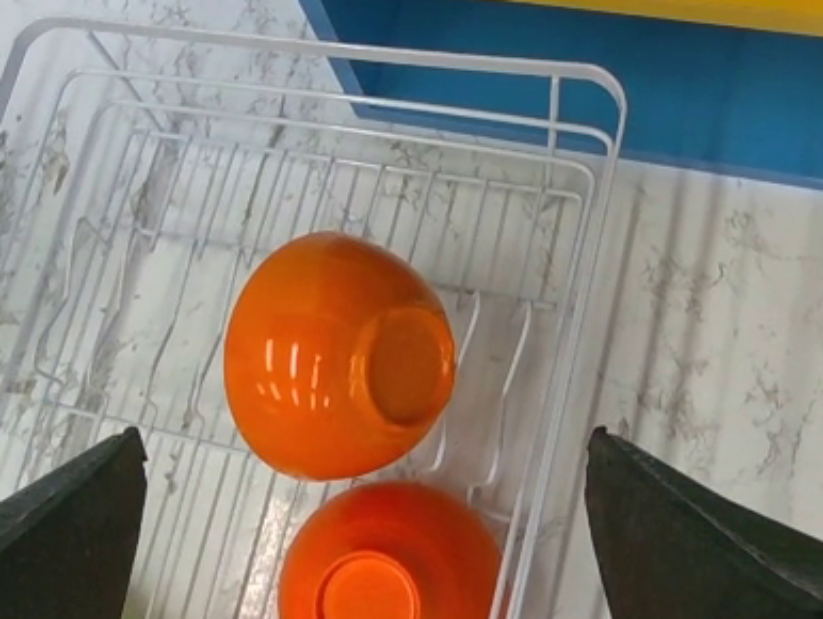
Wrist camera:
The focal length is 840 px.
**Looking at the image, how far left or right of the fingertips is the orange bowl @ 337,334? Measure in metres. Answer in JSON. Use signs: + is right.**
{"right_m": -0.012}

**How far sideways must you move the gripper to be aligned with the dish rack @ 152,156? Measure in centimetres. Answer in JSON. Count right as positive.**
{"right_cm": -13.5}

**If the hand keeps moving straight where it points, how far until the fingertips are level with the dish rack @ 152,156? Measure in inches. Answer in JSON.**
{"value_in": 13.7}

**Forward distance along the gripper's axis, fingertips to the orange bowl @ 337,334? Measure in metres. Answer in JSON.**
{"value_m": 0.144}

